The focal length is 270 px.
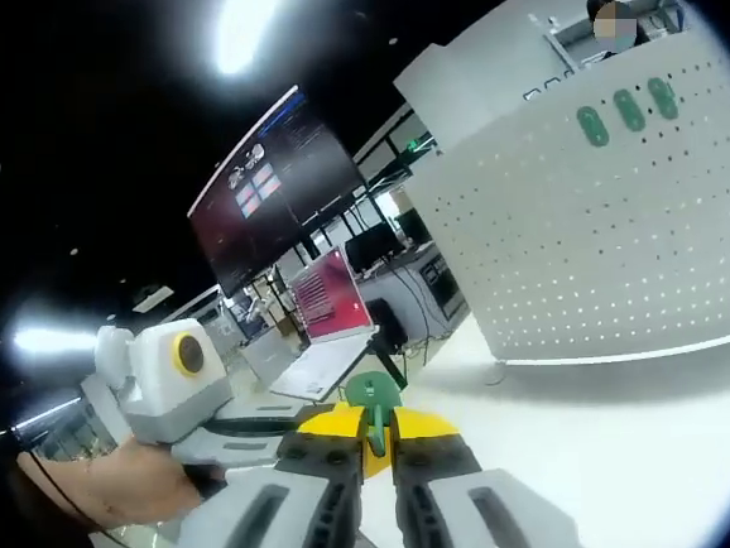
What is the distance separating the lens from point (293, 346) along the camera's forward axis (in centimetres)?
442.2

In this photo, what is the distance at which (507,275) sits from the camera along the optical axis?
13.73 inches

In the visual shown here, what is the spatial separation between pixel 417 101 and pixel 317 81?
44.23 inches

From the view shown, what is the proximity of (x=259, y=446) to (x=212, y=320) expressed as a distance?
6.450m

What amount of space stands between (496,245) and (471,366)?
281 mm

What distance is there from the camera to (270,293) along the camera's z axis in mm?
4476

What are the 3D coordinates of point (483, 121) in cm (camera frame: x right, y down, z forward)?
(116.8, -154.6, 218.4)

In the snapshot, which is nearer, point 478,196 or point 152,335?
point 152,335

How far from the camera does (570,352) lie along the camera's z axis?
31.1cm

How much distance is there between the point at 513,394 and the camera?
13.82 inches

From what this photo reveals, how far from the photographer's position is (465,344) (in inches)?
23.27

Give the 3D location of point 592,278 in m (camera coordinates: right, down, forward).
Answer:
(0.284, 0.003, 0.244)

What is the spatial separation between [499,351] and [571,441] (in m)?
0.235

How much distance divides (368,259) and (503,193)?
9.014 ft

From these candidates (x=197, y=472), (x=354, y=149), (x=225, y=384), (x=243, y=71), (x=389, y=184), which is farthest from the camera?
(x=389, y=184)

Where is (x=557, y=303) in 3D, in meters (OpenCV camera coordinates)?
(0.268, 0.039, 0.301)

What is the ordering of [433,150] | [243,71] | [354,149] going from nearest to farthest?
1. [243,71]
2. [433,150]
3. [354,149]

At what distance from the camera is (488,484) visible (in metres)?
0.045

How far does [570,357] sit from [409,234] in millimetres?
3684

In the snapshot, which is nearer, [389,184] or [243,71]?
[243,71]

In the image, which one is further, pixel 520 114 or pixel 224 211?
pixel 224 211

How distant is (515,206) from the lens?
0.950ft

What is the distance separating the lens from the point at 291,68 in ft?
5.942
